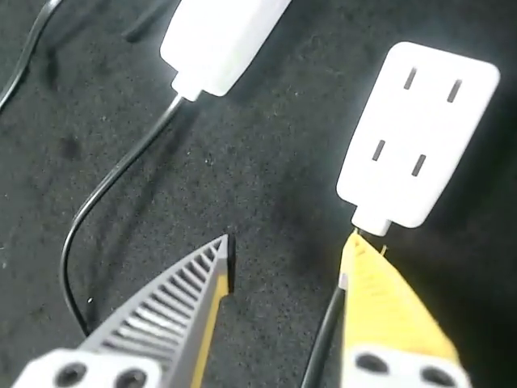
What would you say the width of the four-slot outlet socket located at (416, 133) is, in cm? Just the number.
3
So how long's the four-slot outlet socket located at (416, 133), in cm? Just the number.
6
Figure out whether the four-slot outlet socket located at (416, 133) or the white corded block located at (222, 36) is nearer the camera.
four-slot outlet socket
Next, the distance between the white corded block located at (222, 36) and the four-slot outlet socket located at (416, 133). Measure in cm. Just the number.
7
